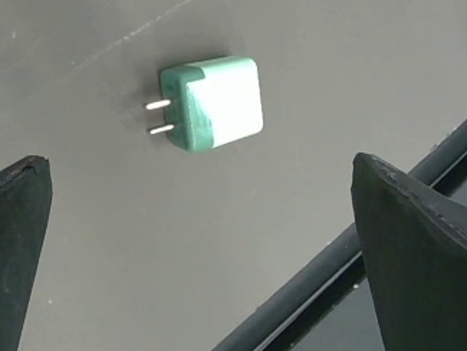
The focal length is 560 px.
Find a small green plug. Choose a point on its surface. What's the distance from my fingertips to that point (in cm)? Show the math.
Where the fingertips would meet: at (199, 169), depth ≈ 14.9 cm
Small green plug: at (213, 107), depth ≈ 27.5 cm
Forward = object depth - fingertip depth = 27.5 - 14.9 = 12.6 cm
Right of the fingertips ≈ 0.8 cm
Down from the fingertips ≈ -1.4 cm
Total distance = sqrt(forward^2 + right^2 + down^2) = sqrt(12.6^2 + 0.8^2 + (-1.4)^2) = 12.7 cm
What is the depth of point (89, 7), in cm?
26.6
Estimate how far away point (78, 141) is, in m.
0.272
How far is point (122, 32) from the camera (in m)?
0.275
